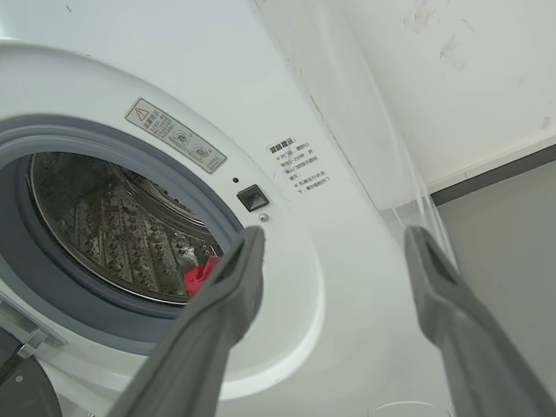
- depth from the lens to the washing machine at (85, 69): 29.2 centimeters
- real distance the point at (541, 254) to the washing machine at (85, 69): 75.8 centimeters
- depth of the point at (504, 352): 6.2 centimeters
